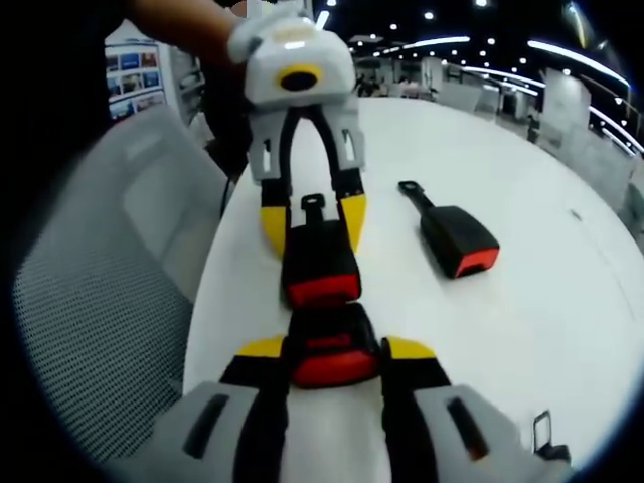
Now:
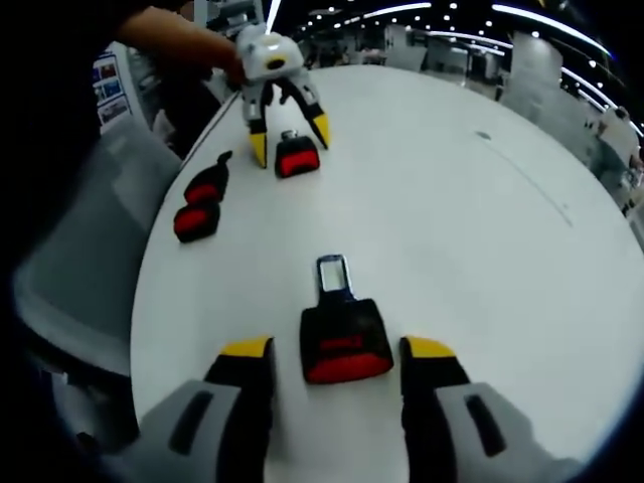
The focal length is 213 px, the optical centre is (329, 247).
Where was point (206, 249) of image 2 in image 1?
[347, 410]
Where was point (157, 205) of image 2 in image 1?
[196, 255]
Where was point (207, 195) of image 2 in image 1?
[332, 298]
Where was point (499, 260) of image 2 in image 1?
out of view
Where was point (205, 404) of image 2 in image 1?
on the gripper
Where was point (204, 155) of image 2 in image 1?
hidden
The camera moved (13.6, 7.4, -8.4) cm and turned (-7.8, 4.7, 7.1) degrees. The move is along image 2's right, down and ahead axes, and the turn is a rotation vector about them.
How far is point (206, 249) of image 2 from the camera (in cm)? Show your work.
In image 1: (347, 410)
Lens distortion: too large to triangulate
Depth ≈ 19.0 cm
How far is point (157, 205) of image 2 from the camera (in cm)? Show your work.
In image 1: (196, 255)
Lens distortion: too large to triangulate
Depth ≈ 27.6 cm
